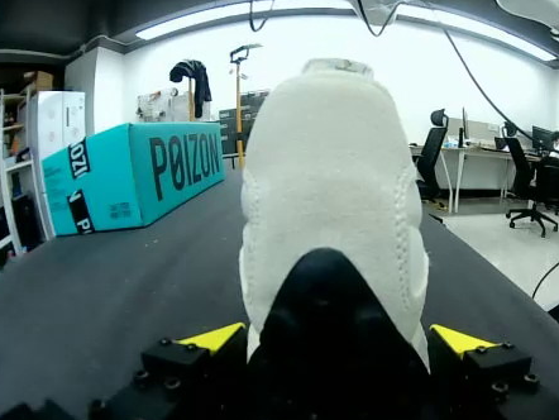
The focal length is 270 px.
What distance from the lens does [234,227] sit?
33.0 centimetres

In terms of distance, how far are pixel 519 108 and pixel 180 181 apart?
14.294 ft

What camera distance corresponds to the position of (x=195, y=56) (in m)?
3.038

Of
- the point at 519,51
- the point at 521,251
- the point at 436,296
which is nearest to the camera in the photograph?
the point at 436,296

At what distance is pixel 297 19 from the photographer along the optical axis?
9.060 feet

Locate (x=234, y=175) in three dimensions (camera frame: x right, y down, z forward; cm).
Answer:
(-14.1, -10.8, 81.7)

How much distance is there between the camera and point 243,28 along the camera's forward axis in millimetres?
2885

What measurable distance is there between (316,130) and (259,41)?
11.665 ft

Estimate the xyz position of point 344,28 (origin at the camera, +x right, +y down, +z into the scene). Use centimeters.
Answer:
(67.1, -230.3, 271.5)

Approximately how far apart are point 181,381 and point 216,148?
682 mm

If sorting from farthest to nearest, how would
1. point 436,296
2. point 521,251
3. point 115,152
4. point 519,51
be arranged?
point 519,51, point 521,251, point 115,152, point 436,296

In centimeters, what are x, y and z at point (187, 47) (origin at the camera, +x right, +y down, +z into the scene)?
(-135.9, -221.1, 301.3)

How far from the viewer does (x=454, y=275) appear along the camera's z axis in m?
0.169

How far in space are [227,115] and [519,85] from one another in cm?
407.9

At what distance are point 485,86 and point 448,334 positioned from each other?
3984 mm

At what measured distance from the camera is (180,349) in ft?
0.234

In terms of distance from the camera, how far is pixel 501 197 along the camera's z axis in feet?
9.169

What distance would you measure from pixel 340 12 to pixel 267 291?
367.1 cm

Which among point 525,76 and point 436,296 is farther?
point 525,76

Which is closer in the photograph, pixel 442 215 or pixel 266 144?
pixel 266 144

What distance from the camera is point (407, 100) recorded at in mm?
2848

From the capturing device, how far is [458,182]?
2.604 metres
